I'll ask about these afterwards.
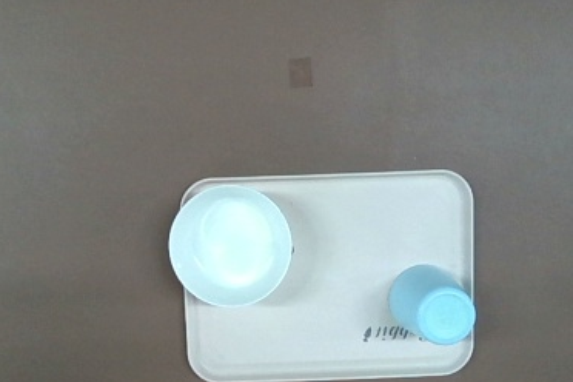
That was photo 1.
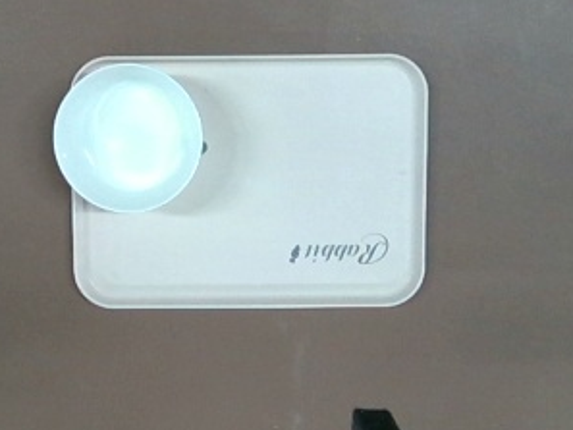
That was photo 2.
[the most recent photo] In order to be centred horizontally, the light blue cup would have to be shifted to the right.
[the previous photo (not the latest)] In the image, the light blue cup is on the right.
